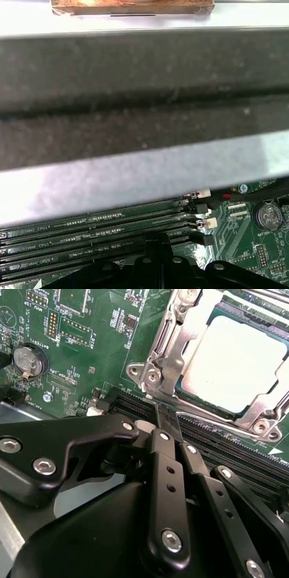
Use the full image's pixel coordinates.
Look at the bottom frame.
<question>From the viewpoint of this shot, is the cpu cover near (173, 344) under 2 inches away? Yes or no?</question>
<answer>no</answer>
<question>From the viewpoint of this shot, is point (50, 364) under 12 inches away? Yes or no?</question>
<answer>yes</answer>
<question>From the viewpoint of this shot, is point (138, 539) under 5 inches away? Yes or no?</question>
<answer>yes</answer>
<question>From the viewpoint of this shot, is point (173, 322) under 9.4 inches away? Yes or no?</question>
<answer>yes</answer>
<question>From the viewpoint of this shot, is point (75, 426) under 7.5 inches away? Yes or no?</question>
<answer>yes</answer>
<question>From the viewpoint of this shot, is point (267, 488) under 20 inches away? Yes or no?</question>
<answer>yes</answer>
